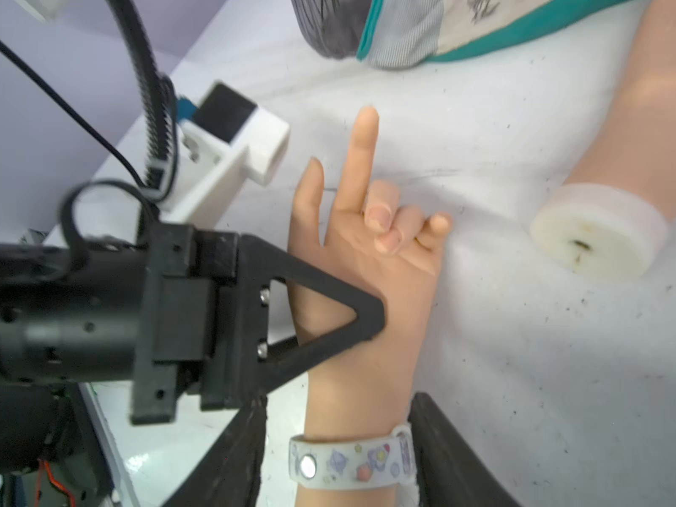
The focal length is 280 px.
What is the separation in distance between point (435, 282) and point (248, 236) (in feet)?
0.354

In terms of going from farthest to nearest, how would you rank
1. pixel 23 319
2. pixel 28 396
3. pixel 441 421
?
pixel 28 396, pixel 23 319, pixel 441 421

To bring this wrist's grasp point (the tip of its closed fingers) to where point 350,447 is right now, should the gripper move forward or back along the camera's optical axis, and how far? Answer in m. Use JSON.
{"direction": "forward", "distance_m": 0.031}

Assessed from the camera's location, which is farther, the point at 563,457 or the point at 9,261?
the point at 563,457

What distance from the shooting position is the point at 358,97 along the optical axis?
0.868ft

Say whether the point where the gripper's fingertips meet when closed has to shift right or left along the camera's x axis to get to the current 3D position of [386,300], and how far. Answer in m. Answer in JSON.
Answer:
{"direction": "right", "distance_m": 0.027}

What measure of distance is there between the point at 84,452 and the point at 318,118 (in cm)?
34.0

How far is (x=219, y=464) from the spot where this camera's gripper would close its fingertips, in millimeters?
41

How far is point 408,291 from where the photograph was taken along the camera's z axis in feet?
0.516

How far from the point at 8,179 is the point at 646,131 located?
2.178ft

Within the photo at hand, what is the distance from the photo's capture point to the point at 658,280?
0.146 meters

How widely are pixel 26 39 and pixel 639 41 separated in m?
0.609

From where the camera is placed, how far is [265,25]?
373 millimetres

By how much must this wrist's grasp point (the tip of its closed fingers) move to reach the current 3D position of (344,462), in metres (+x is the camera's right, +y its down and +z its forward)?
(0.003, 0.035, 0.028)

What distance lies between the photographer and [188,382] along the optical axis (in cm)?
10.7

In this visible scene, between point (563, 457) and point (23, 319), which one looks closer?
point (23, 319)

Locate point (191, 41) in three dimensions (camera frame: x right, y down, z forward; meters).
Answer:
(-0.240, -0.324, 0.457)

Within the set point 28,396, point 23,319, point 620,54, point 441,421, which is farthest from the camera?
point 28,396

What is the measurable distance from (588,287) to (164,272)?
205mm

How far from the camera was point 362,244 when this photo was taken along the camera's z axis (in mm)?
167

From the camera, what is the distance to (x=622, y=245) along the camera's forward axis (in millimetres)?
124

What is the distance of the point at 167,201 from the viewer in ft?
0.467

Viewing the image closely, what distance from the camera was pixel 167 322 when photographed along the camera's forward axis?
9.6 centimetres

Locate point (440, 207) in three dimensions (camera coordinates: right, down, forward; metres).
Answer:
(0.072, -0.030, 0.201)

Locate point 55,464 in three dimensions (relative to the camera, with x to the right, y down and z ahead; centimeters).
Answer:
(-24.4, 17.0, 24.6)

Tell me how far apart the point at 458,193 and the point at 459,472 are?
0.556ft
